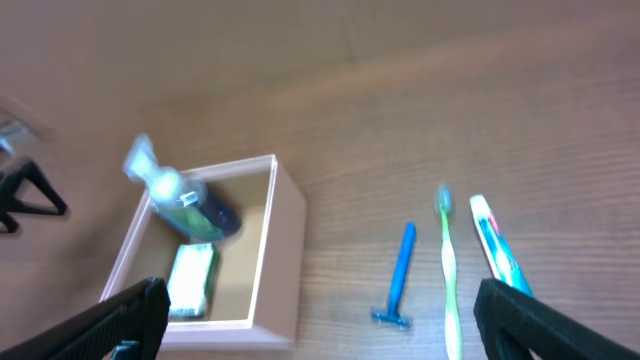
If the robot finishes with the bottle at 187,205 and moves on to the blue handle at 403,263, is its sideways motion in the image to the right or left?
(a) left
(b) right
(b) right
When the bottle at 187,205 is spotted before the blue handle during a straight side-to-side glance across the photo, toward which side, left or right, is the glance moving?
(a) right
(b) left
(a) right
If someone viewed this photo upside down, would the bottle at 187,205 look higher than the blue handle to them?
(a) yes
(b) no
(b) no
